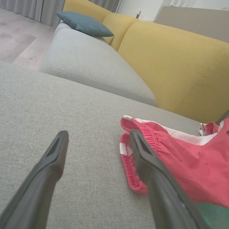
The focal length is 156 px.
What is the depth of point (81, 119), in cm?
29.4
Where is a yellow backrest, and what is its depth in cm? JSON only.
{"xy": [180, 63], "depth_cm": 74.4}
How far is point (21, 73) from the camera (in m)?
0.37
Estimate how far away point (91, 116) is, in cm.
31.3
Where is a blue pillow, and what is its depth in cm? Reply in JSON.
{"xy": [85, 23], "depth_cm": 153.3}
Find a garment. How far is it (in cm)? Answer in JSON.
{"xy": [196, 165], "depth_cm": 23.5}
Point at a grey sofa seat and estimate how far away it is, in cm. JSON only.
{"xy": [91, 63], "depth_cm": 70.0}
